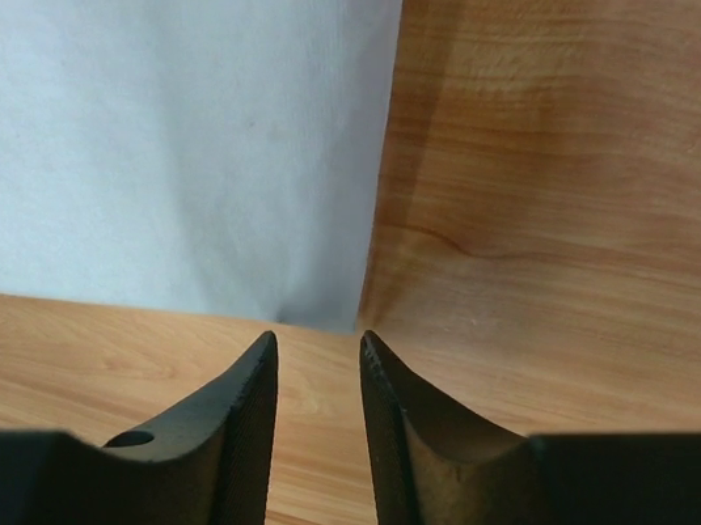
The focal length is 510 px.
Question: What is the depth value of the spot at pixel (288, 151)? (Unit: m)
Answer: 0.118

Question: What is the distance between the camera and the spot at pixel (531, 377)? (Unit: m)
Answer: 0.149

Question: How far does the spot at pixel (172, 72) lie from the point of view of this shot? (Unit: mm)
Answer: 112

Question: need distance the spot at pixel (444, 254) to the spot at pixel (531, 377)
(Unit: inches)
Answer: 2.0

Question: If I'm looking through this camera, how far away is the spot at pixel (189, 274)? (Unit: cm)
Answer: 15.2

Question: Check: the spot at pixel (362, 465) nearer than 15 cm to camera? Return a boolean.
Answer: False

